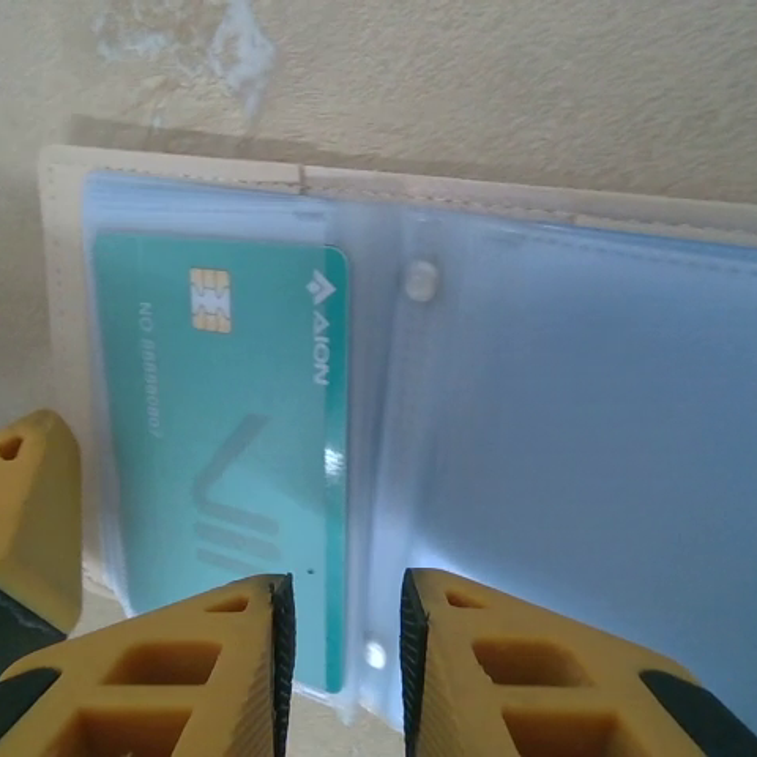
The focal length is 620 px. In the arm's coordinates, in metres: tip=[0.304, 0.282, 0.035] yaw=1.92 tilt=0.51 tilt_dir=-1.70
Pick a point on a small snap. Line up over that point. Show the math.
Small snap: pixel (421, 281)
Going straight down, the gripper lands at: (403, 535)
Gap right in the picture ≈ 0.003 m
Gap up in the picture ≈ 0.046 m
Picture right, in the arm's axes = (cos(yaw), sin(yaw)) = (cos(1.92), sin(1.92)) = (-0.342, 0.940)
Picture up, in the arm's axes = (-sin(yaw), cos(yaw)) = (-0.940, -0.342)
Move = gap right × picture right + gap up × picture up = 0.003 × (-0.342, 0.940) + 0.046 × (-0.940, -0.342) = (-0.044, -0.013) m
Target = tip + move = (0.304, 0.282) + (-0.044, -0.013) = (0.260, 0.269) m
Length of the move = √((-0.044)² + (-0.013)²) = 0.046 m
Lined up already (within 0.02 m)? 0.046 ≥ 0.02, so no
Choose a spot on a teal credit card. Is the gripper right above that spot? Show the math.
Teal credit card: pixel (223, 426)
Going straight down, the gripper lands at: (403, 535)
Gap right in the picture ≈ -0.033 m
Gap up in the picture ≈ 0.018 m
Picture right, in the arm's axes = (cos(yaw), sin(yaw)) = (cos(1.92), sin(1.92)) = (-0.342, 0.940)
Picture up, in the arm's axes = (-sin(yaw), cos(yaw)) = (-0.940, -0.342)
Move = gap right × picture right + gap up × picture up = -0.033 × (-0.342, 0.940) + 0.018 × (-0.940, -0.342) = (-0.006, -0.037) m
Target = tip + move = (0.304, 0.282) + (-0.006, -0.037) = (0.298, 0.245) m
Length of the move = √((-0.006)² + (-0.037)²) = 0.037 m
Lined up (within 0.02 m)? 0.037 ≥ 0.02, so no
